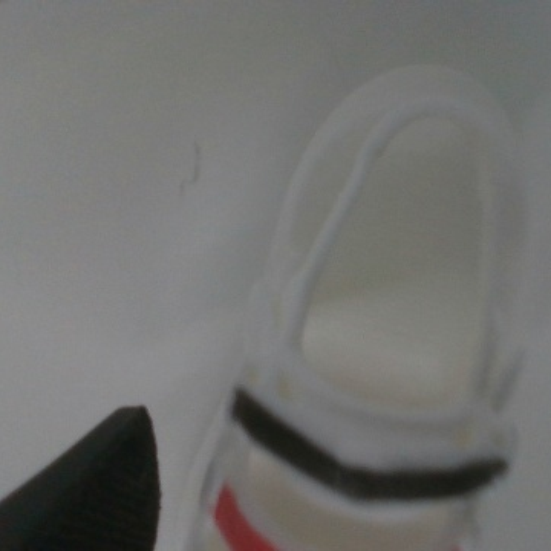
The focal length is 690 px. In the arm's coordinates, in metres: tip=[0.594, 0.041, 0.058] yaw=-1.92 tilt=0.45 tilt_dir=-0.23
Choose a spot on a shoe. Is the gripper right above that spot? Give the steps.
Shoe: at (386, 337)
Spot straight below the gripper: (370, 445)
Offset right in the image ≈ 0.004 m
Offset up in the image ≈ 0.018 m
Image right, in the arm's axes = (cos(yaw), sin(yaw)) = (cos(-1.92), sin(-1.92)) = (-0.342, -0.940)
Image up, in the arm's axes = (-sin(yaw), cos(yaw)) = (0.940, -0.342)
Move = offset right × image right + offset up × image up = 0.004 × (-0.342, -0.940) + 0.018 × (0.940, -0.342) = (0.016, -0.010) m
New position = tip + move = (0.594, 0.041) + (0.016, -0.010) = (0.610, 0.031) m
Length of the move = √(0.016² + (-0.010)²) = 0.019 m
Lined up (within 0.02 m)? 0.019 < 0.02, so yes
